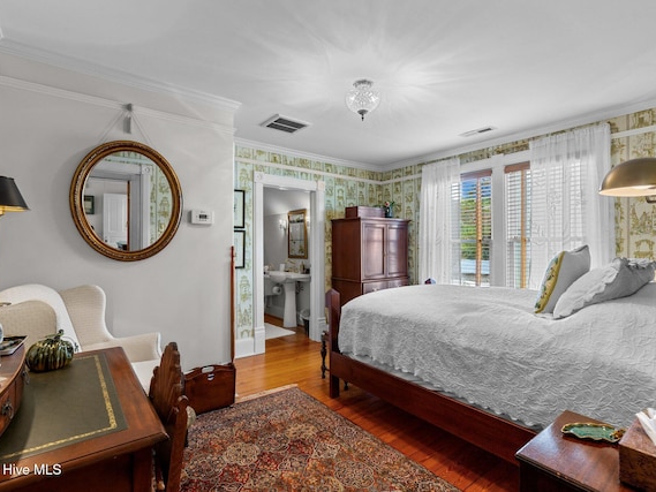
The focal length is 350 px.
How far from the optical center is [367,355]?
8.91ft

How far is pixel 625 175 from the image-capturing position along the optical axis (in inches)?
55.7

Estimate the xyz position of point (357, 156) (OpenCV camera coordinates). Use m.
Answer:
(0.43, -1.29, 4.96)

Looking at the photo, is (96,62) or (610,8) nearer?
(610,8)

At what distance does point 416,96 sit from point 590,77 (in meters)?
1.28

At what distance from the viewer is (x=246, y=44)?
218 cm

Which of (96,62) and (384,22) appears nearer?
(384,22)

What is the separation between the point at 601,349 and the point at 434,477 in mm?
1120

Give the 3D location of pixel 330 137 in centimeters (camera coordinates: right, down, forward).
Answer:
(2, -128, 408)

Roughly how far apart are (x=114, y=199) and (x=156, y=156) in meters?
0.46

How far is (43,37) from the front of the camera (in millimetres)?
2142

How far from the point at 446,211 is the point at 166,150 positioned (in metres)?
3.46

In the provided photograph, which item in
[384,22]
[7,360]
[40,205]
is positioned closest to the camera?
[7,360]

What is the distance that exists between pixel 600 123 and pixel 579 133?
0.56 feet

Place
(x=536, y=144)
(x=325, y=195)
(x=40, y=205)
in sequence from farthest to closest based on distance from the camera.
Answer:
(x=325, y=195), (x=536, y=144), (x=40, y=205)

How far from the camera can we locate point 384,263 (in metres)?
4.82

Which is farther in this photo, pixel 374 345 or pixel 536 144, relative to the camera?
pixel 536 144

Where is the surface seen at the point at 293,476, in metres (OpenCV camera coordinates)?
(-0.20, 1.30, 1.95)

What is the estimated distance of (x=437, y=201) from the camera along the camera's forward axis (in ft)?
15.6

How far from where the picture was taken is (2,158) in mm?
2221

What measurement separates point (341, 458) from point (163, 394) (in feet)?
4.30

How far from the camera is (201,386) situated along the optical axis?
2.62 metres

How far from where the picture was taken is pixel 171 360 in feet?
4.12
